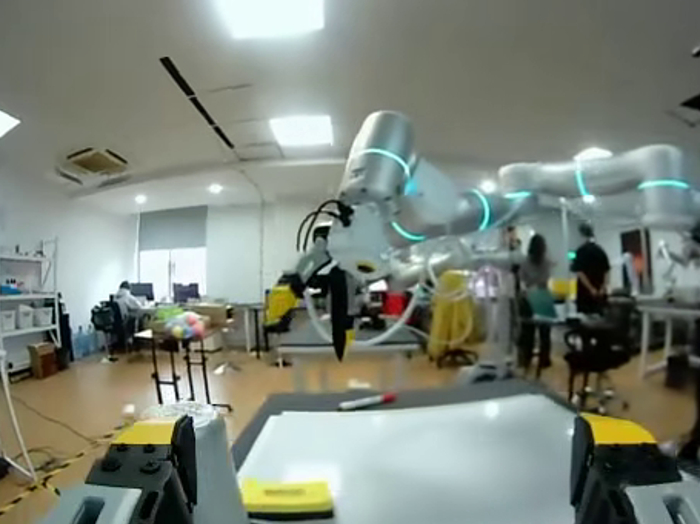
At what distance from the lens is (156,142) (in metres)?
2.98

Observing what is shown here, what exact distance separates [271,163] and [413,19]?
266.1cm

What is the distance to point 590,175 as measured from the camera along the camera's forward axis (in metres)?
0.55

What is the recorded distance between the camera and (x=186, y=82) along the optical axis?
2.06 m

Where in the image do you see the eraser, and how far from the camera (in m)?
(285,495), 0.293 m

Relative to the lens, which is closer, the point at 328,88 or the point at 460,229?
the point at 460,229

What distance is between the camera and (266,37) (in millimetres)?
1733

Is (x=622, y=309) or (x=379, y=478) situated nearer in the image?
(x=379, y=478)

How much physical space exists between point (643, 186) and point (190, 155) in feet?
13.71

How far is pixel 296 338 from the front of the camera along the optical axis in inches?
67.96

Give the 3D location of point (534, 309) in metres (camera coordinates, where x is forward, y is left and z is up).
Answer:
(2.291, -1.471, -0.373)

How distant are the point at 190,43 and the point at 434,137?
267.8cm

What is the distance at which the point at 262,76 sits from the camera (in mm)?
2179

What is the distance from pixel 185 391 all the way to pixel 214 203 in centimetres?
329.2

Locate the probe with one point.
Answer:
(219, 498)

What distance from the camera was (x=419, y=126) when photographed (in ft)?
10.34

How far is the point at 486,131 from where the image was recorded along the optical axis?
3.10 m

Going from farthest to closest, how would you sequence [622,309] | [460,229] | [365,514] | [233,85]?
[233,85]
[622,309]
[460,229]
[365,514]

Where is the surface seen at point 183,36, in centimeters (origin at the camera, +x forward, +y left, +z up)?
(152.7, 112.1, 146.3)
